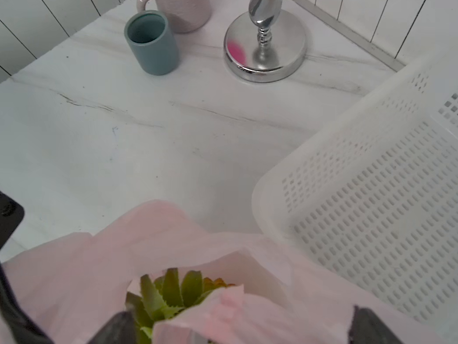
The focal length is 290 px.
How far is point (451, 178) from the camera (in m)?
0.402
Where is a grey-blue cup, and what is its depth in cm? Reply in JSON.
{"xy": [148, 34], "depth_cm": 51.0}
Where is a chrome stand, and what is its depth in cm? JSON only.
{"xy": [265, 43], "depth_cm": 50.9}
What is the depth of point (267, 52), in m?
0.508
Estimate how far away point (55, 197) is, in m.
0.455
